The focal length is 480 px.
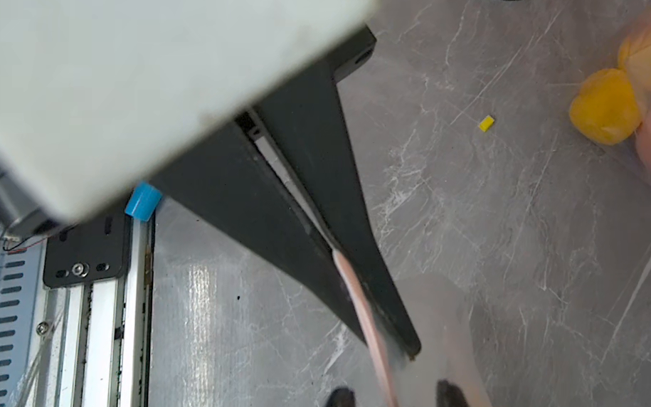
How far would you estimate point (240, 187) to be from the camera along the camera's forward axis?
10.6 centimetres

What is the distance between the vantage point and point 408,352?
129mm

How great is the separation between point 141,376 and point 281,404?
4.98 inches

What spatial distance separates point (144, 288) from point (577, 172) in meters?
0.418

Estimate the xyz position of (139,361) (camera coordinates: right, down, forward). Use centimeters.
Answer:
(-15.4, 12.1, 45.9)

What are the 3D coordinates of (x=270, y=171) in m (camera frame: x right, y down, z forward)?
(-0.011, -0.007, 0.107)

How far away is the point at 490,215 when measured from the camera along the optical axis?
0.436 m

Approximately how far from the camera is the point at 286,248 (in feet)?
0.368

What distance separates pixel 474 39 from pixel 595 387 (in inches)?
13.00

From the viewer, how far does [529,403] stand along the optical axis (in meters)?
0.394

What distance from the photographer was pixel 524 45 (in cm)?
47.7

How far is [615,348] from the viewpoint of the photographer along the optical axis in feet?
1.289

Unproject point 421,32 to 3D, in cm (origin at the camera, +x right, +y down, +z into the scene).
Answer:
(10.6, -17.6, 49.8)

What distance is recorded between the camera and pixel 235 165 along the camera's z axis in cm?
10.5

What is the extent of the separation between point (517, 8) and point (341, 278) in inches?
18.99

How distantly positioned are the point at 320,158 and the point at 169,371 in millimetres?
384

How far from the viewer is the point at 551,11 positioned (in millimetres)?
483
